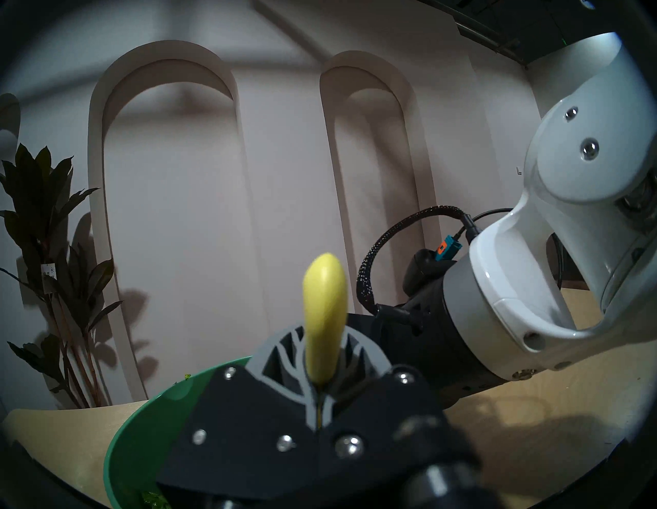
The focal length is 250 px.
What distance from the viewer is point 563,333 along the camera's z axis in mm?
83

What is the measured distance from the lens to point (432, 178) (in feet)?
5.834

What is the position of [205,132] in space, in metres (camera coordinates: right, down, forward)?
(-0.689, -0.708, 1.392)

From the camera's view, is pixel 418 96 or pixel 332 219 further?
pixel 418 96

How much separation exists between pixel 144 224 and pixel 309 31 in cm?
158.3

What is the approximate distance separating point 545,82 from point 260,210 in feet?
14.134

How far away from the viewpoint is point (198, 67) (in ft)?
4.491

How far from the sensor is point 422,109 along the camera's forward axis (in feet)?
5.784

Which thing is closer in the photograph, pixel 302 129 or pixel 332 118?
pixel 302 129

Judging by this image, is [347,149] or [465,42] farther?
[465,42]

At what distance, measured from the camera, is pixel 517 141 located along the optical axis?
259.8cm

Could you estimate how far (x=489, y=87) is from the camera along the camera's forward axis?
2.452 metres

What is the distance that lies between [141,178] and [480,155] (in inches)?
98.79

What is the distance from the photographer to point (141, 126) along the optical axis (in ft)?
4.136

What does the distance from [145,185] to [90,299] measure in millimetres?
664

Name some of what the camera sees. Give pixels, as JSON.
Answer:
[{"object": "yellow-green utensil", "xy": [324, 313]}]

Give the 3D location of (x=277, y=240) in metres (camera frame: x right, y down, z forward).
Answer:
(-0.250, -0.066, 1.365)

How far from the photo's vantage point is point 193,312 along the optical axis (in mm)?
1369
